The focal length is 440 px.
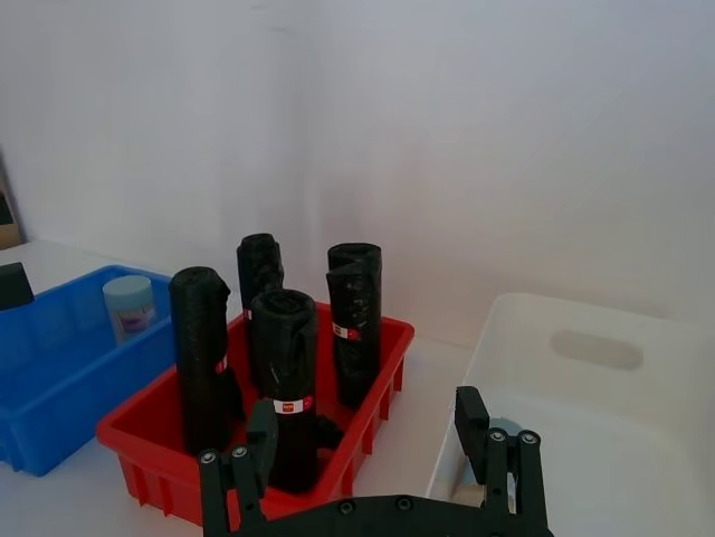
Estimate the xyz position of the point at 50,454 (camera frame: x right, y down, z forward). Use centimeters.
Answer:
(-24.6, 15.0, 35.1)

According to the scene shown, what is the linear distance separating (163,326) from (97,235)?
410 mm

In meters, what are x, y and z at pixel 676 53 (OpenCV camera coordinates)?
(0.266, -0.179, 0.362)

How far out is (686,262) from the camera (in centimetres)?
41.4

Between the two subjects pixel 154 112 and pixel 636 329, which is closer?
pixel 636 329

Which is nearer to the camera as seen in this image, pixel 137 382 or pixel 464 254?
pixel 137 382

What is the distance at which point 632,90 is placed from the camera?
15.06 inches

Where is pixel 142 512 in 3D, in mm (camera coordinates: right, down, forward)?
(-160, 183, 327)

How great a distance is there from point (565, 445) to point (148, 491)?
35.0 centimetres

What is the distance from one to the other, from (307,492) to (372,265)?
7.36 inches

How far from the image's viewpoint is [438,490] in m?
0.24

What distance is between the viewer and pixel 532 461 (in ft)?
0.44

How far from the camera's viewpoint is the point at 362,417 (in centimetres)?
33.0

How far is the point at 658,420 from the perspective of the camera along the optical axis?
39.7cm

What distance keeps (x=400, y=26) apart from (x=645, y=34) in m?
0.22

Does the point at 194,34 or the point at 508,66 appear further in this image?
the point at 194,34

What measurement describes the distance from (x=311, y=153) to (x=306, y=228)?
0.10m

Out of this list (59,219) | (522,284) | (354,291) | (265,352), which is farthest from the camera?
(59,219)

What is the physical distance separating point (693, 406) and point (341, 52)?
0.48 meters

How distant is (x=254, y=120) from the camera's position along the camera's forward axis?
54.6cm

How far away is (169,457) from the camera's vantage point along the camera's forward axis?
28.9 centimetres

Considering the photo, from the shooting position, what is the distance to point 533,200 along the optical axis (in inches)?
17.73

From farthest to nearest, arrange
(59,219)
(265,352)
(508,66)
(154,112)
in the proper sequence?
1. (59,219)
2. (154,112)
3. (508,66)
4. (265,352)
